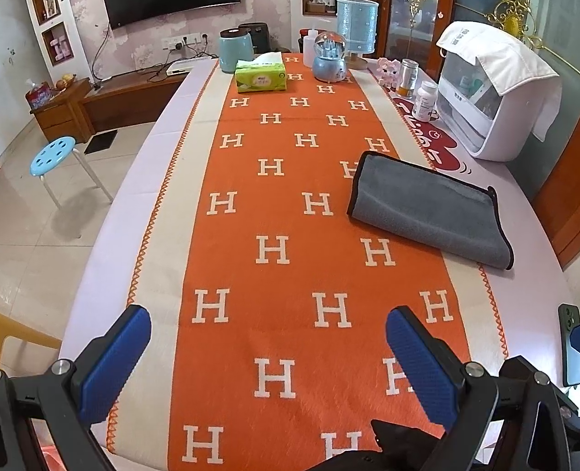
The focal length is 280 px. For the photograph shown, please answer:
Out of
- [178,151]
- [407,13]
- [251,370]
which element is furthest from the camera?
[407,13]

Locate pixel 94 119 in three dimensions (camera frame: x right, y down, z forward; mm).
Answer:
(-1671, -1006, 1846)

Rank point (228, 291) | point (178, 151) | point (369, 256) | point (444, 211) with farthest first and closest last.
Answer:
point (178, 151), point (444, 211), point (369, 256), point (228, 291)

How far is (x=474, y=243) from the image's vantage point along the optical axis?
1.244 feet

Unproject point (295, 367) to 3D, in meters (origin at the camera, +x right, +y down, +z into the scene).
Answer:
(0.008, 0.150, 0.296)

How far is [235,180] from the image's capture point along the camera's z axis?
18.68 inches

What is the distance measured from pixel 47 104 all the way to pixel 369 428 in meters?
2.75

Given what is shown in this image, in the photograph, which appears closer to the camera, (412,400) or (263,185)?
(412,400)

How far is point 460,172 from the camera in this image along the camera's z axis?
0.51 meters

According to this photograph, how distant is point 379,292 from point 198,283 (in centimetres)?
24.0

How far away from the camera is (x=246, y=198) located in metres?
0.45

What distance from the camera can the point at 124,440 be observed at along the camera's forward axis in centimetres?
22.1

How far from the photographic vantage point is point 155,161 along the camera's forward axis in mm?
511

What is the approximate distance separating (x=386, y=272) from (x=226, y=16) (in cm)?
224.6

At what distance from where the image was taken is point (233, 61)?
737 millimetres

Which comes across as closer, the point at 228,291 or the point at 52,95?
the point at 228,291

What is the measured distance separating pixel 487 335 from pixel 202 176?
1.754 feet

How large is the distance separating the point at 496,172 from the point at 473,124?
0.13 metres

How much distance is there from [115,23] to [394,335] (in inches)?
103.92

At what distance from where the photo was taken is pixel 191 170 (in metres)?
0.49

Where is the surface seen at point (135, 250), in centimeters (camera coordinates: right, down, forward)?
(-23.5, 2.4, 38.2)

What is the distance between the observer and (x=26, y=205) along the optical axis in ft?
4.83
